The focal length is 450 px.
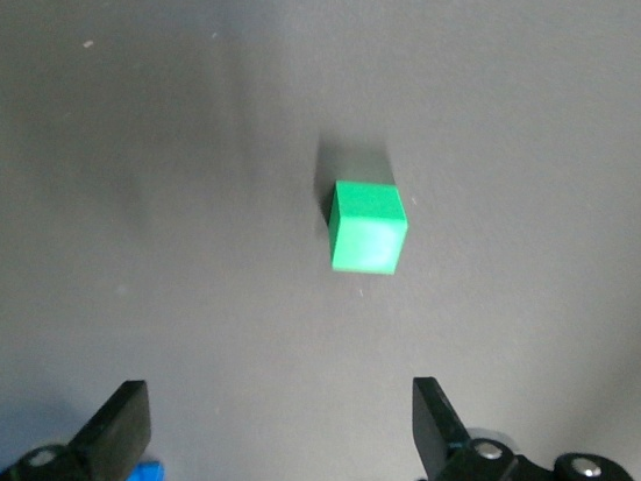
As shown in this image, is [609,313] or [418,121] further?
[609,313]

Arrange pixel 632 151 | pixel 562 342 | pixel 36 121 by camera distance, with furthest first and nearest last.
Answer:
pixel 562 342, pixel 632 151, pixel 36 121

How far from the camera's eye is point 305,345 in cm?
34.3

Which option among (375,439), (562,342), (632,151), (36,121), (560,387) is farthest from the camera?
(375,439)

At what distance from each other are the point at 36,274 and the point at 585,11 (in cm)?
33.7

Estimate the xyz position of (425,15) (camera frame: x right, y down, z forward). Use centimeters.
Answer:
(4.6, -10.0, 19.9)

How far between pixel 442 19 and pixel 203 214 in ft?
0.529

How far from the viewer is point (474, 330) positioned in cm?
34.0

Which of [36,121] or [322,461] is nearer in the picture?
[36,121]

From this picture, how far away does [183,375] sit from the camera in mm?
361

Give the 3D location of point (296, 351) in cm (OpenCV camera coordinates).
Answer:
(-1.9, 8.5, 34.7)

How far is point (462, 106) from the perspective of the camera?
22.7cm

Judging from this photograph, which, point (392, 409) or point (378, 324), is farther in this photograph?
point (392, 409)

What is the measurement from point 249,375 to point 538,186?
252 millimetres

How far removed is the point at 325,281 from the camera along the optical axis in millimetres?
301

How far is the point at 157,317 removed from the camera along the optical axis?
1.035 ft

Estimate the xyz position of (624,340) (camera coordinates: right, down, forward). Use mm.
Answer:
(238, 78, 356)

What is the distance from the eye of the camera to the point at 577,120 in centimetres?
23.5

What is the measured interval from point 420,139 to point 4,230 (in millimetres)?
247

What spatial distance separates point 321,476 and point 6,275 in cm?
37.0

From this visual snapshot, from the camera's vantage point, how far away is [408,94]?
223mm

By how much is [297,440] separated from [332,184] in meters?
0.290

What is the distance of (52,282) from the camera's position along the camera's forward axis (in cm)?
29.0
